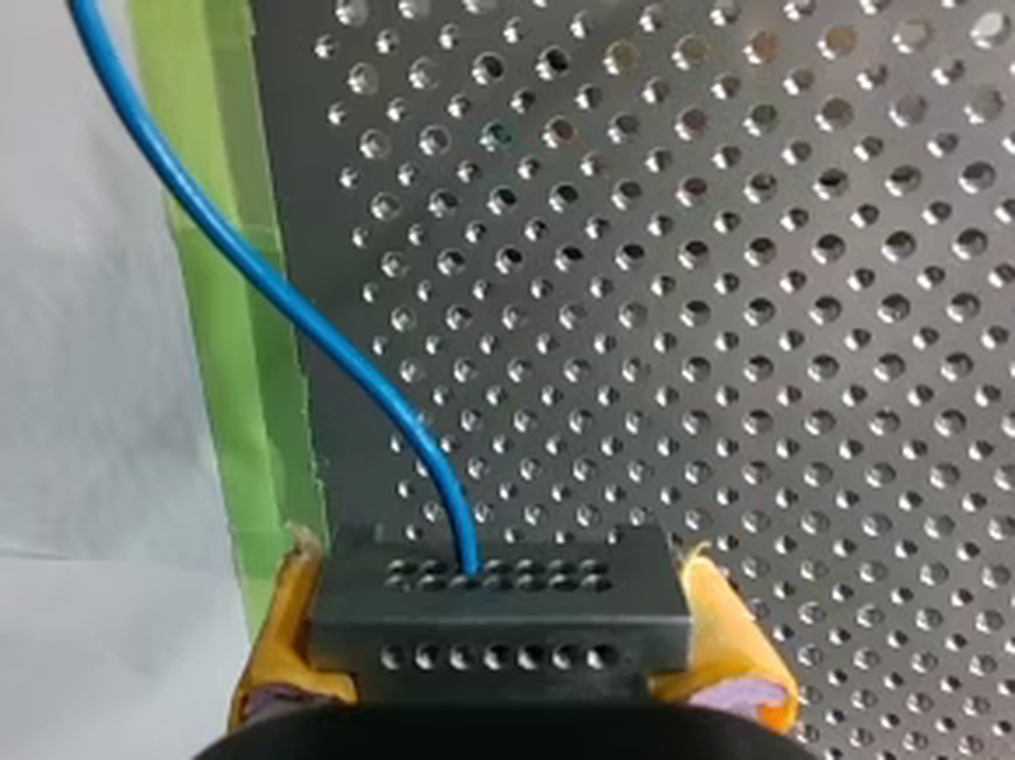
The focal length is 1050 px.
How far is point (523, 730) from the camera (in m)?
0.082
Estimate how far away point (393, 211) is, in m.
0.352
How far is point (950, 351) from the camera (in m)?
0.334
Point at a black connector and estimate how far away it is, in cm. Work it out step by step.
Pixel: (505, 593)
Endpoints: (313, 614), (687, 614)
Span in pixels = 687 - 313 = 374 px
Actual span: about 3.9 cm
Depth = focal length * actual span / span in pixels = 1050 * 3.9 / 374 = 10.9 cm
